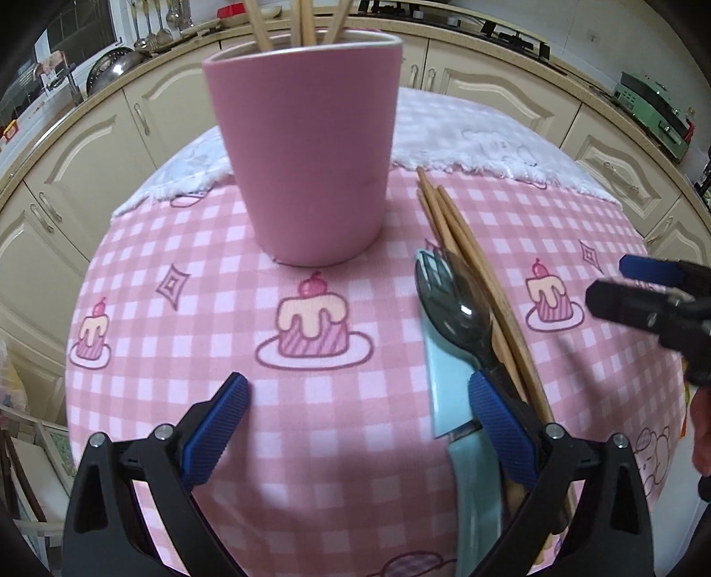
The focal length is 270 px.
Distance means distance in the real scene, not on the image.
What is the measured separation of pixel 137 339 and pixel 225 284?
0.066 metres

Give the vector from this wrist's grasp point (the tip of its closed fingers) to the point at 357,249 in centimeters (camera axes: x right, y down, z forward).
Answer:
(0.0, -6.0, 1.6)

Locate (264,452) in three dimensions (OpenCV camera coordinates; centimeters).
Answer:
(-4.1, 6.8, 10.1)

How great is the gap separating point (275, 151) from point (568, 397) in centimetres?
18.6

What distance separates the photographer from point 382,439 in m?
0.107

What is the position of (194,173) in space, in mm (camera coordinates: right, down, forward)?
(-140, -106, 186)

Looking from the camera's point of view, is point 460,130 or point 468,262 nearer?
point 468,262

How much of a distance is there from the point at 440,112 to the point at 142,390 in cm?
36.4

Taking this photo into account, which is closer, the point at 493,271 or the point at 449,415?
the point at 449,415

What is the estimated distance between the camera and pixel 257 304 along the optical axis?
0.135m

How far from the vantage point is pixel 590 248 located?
0.168 meters

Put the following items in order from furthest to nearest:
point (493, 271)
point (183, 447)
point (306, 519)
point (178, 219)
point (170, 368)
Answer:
point (178, 219)
point (493, 271)
point (170, 368)
point (306, 519)
point (183, 447)

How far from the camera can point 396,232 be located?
160 millimetres

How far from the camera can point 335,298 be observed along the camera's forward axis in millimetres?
139

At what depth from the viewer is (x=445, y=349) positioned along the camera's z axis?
0.403ft

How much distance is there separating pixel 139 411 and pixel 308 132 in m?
0.154

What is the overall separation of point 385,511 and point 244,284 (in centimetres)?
13.3

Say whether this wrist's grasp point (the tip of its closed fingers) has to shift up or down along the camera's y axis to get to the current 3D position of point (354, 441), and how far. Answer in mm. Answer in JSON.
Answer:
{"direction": "down", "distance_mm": 27}

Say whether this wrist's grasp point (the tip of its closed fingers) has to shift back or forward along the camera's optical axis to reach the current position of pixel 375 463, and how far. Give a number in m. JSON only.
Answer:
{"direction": "back", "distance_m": 0.029}

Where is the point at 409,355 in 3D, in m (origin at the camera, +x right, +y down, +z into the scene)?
(0.024, 0.028, 0.126)

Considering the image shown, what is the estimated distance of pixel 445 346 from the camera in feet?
0.405

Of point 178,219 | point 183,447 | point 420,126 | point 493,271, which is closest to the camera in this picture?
point 183,447

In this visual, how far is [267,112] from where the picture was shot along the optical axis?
0.228 ft

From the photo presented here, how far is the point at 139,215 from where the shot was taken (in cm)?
16.7

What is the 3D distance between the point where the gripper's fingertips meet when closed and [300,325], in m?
0.035

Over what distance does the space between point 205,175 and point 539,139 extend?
1.244 ft

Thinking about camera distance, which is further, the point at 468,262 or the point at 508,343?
the point at 468,262
